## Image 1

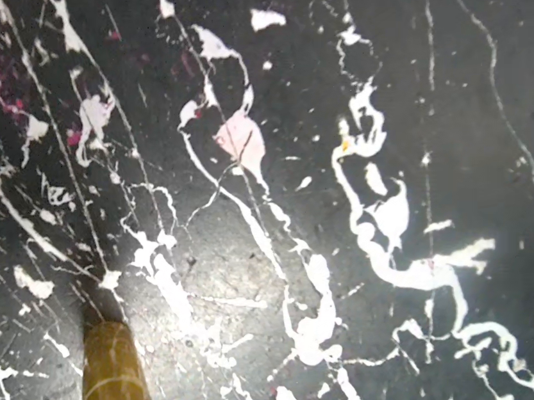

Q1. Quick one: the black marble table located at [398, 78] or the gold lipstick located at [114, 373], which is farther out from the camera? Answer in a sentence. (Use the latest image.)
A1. The farther one is the black marble table.

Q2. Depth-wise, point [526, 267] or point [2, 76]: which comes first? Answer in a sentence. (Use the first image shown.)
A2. The nearer one is point [2, 76].

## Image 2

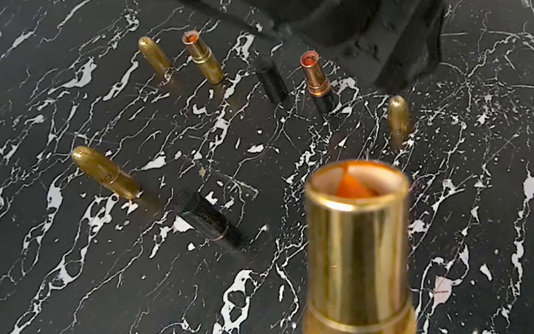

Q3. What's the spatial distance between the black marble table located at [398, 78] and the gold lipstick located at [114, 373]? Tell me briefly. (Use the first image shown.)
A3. Roughly 0.127 metres in a straight line.

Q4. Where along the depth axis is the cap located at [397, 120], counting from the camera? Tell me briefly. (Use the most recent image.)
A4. Around 0.359 metres.

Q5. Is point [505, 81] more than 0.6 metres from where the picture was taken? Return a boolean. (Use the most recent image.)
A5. false

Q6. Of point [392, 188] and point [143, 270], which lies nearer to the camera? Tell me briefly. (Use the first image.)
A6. point [143, 270]

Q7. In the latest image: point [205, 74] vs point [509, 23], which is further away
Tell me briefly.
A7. Probably point [205, 74].

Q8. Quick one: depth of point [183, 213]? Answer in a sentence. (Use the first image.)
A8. Point [183, 213] sits about 0.140 metres away.

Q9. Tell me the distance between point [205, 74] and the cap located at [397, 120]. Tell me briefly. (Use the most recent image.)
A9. Just about 0.206 metres.

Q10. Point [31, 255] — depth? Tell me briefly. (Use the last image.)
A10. Depth: 0.452 metres.

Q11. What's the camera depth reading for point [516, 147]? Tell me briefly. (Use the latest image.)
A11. About 0.330 metres from the camera.

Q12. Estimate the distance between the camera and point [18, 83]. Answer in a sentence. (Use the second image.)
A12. The depth is 0.569 metres.

